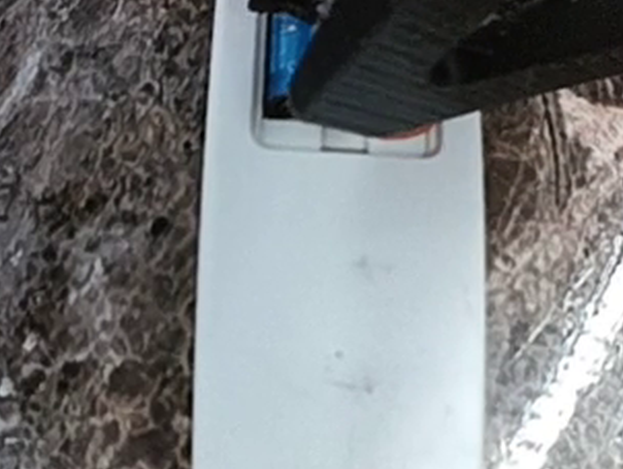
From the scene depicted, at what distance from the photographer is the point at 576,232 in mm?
109

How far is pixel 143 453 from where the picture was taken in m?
0.10

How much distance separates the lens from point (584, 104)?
0.11 meters

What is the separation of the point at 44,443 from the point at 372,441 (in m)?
0.05

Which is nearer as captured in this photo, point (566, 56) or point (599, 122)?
point (566, 56)

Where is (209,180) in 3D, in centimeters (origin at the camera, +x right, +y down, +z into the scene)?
(-1.2, -0.7, 8.5)

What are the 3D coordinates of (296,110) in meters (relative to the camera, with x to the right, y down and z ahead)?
(-0.002, -0.014, 0.081)

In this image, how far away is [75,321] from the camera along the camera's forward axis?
0.10m

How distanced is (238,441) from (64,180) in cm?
5.0

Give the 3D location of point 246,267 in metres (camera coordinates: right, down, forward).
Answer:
(-0.008, 0.004, 0.082)

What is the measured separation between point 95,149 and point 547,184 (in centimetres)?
7.1

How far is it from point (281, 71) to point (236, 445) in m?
0.05

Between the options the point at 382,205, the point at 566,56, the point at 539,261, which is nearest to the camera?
the point at 566,56

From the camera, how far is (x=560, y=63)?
2.50 inches

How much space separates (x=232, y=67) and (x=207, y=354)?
0.04m

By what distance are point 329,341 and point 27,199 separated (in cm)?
5.3

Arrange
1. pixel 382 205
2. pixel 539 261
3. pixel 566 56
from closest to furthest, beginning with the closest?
pixel 566 56 → pixel 382 205 → pixel 539 261

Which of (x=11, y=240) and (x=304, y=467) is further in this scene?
(x=11, y=240)

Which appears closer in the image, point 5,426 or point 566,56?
point 566,56

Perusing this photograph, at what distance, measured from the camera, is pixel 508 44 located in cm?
6.8

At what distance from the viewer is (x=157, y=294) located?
10.2 centimetres

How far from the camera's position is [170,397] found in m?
0.10

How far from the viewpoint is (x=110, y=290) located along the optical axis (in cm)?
10.1
